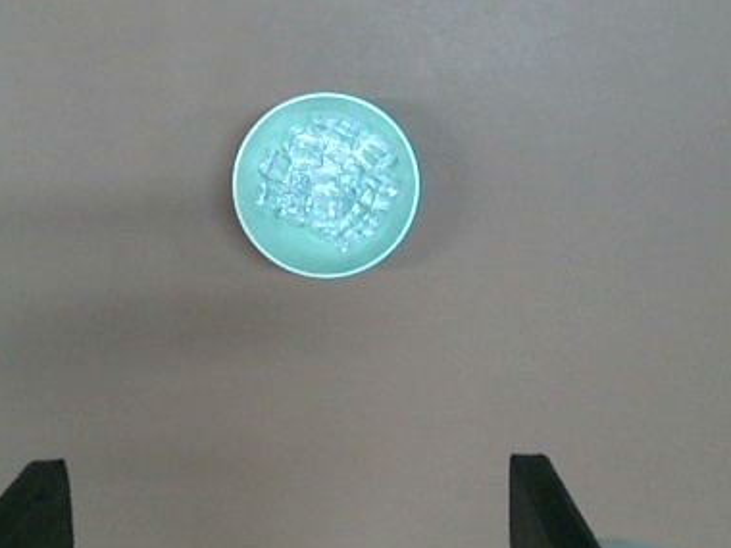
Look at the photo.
Check the distance from my fingertips to the bowl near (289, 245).
A: 40.5 cm
B: 60.8 cm
A
